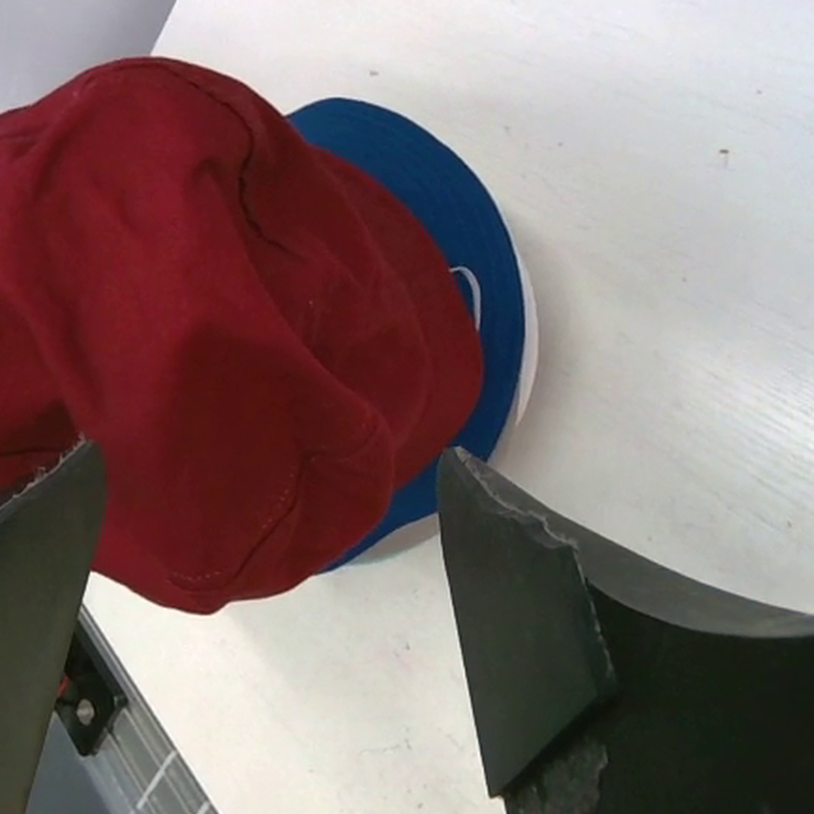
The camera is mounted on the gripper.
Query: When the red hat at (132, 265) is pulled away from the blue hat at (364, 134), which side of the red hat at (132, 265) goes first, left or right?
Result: left
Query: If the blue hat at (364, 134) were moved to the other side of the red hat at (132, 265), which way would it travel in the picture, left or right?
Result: left
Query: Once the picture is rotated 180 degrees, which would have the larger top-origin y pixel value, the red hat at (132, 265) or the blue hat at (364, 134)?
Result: the blue hat
